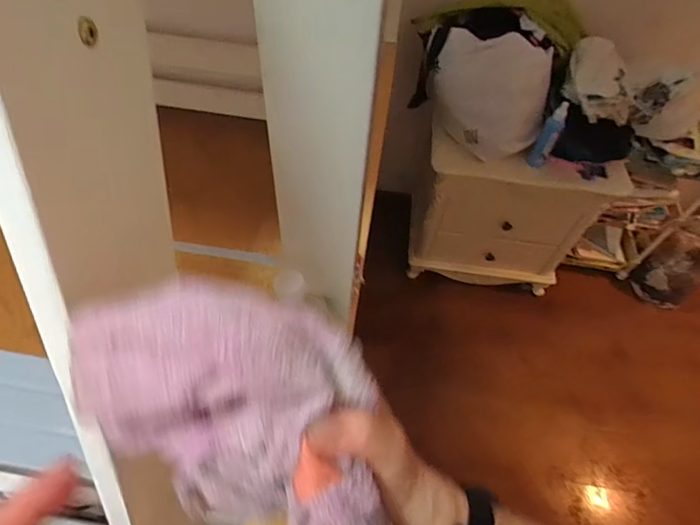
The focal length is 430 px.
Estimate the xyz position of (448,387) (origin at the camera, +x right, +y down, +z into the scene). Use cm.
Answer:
(34.4, 43.5, 148.7)

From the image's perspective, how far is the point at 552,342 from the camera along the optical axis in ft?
4.954

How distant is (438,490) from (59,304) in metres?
0.233

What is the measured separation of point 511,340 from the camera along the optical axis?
1446 mm

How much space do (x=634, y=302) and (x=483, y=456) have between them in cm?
77.9

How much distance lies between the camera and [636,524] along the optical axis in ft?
3.780

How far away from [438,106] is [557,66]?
316 mm

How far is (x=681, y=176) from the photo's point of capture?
118.3 cm

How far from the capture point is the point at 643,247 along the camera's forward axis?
1519 millimetres

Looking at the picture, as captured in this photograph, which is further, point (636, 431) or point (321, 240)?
point (636, 431)

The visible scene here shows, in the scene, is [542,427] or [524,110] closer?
[524,110]

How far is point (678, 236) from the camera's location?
147.0 centimetres

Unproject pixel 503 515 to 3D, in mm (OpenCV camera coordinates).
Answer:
(100, 165, 278)

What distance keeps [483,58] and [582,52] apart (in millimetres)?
278

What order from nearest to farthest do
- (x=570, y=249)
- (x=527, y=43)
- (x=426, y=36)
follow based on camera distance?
(x=527, y=43)
(x=426, y=36)
(x=570, y=249)

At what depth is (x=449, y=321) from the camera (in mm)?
1511

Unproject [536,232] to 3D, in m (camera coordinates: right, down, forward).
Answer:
(0.588, -0.094, 1.340)

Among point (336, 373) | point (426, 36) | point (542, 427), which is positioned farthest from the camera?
point (542, 427)

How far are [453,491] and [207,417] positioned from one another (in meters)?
0.153

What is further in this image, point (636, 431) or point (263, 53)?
point (636, 431)

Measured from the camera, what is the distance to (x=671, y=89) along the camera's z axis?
1.107 meters

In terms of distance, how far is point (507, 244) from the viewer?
4.522ft

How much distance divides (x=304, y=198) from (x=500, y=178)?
0.994 meters
